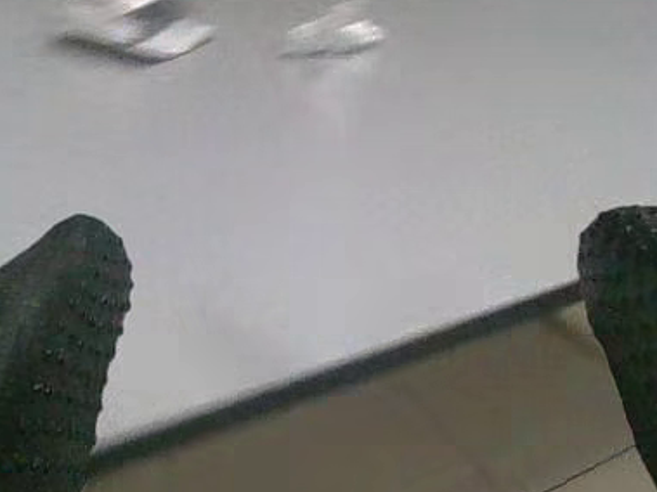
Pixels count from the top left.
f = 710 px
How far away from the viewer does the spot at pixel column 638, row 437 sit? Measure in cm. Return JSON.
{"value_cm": 8.9}
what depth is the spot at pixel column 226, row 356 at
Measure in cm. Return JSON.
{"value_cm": 25.6}
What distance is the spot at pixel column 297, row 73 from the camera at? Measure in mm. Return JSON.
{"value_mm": 509}
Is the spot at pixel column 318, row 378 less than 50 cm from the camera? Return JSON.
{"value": true}
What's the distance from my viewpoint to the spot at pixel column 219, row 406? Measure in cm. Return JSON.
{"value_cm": 23.7}
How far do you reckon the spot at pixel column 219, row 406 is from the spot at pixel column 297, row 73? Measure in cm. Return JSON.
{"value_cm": 32.6}
